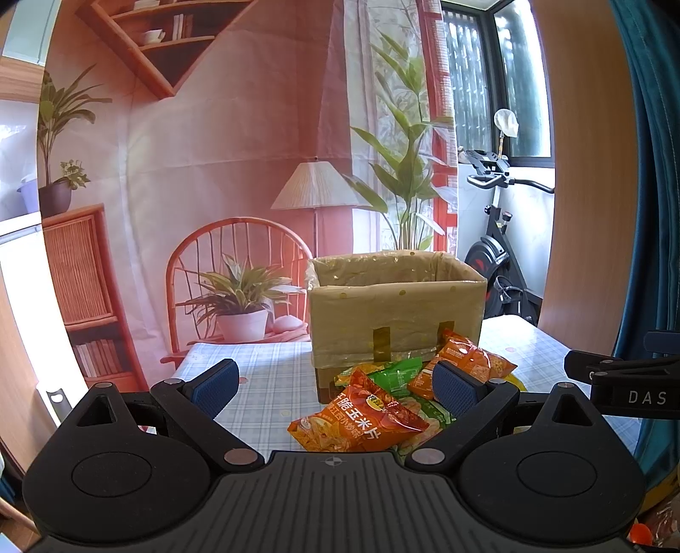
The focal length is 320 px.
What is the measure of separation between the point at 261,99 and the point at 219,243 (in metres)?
0.376

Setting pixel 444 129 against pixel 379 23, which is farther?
pixel 444 129

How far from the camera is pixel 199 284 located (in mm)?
753

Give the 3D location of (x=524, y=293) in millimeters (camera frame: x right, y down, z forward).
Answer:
(887, 27, 1280)

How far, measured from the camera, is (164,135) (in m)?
0.613

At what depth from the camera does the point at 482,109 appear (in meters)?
1.818

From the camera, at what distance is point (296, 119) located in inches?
28.22

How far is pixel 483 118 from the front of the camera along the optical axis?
6.040 ft

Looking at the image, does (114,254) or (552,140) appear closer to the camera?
(114,254)

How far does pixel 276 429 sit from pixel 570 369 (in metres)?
0.447

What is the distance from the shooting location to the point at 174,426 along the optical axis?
0.072m

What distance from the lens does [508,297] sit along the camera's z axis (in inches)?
45.43

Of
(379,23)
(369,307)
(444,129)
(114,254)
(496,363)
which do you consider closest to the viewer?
(496,363)

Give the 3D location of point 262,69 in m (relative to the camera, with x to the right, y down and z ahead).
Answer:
(-0.179, -0.546, 0.643)

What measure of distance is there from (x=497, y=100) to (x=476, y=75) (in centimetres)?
24.9

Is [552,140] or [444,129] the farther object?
[552,140]

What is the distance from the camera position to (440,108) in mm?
849

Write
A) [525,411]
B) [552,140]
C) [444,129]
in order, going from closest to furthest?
[525,411] → [444,129] → [552,140]

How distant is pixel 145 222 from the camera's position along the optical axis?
2.157ft

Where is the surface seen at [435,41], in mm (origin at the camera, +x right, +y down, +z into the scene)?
(338, -815, 772)

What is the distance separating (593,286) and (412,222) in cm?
55.4

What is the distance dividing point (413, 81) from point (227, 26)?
1.842 feet

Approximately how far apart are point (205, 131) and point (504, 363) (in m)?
0.773
